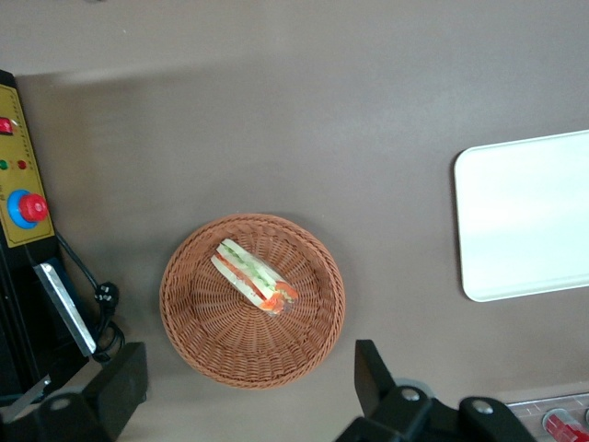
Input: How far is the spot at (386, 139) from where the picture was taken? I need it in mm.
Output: approximately 576 millimeters
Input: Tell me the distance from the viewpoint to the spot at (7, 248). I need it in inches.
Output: approximately 19.2 inches
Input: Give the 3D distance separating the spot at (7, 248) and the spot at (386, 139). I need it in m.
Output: approximately 0.573 meters
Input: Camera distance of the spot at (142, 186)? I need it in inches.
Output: approximately 23.0 inches
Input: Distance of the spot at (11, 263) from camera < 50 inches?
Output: yes
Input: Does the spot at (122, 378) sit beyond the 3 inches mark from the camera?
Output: yes
